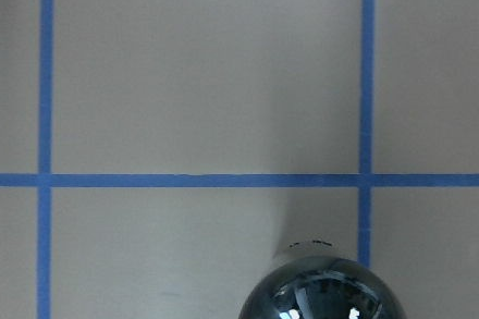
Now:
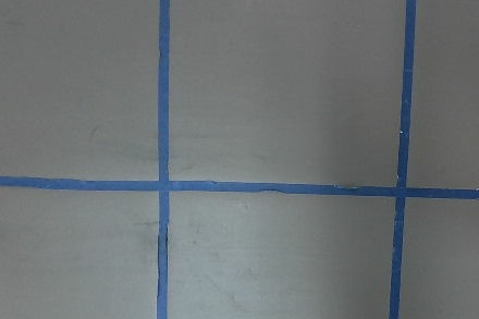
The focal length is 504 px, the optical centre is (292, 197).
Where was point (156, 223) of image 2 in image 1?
out of view
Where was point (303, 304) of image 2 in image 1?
out of view
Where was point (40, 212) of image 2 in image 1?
out of view
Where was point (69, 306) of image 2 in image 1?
out of view
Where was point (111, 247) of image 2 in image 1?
out of view
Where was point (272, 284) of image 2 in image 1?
out of view
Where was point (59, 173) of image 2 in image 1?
out of view
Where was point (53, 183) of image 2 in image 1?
out of view
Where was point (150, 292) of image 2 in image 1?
out of view
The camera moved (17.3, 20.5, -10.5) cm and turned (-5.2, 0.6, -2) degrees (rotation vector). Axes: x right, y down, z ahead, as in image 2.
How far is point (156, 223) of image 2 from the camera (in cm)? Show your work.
Same point in image 1: out of view, so can't triangulate
Estimated depth: about 51.2 cm
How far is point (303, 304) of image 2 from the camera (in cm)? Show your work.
Same point in image 1: out of view, so can't triangulate
Estimated depth: about 52.5 cm
